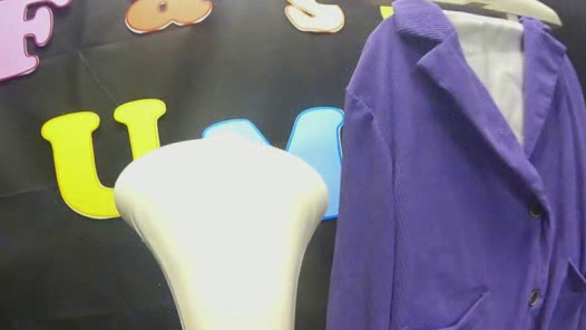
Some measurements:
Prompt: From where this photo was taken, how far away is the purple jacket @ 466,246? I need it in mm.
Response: 339

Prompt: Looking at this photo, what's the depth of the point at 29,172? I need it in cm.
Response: 68

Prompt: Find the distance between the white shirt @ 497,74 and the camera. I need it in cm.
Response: 36

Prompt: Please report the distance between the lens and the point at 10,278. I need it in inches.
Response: 25

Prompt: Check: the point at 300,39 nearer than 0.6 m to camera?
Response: No

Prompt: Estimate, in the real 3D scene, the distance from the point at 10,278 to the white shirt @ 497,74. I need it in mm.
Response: 1041

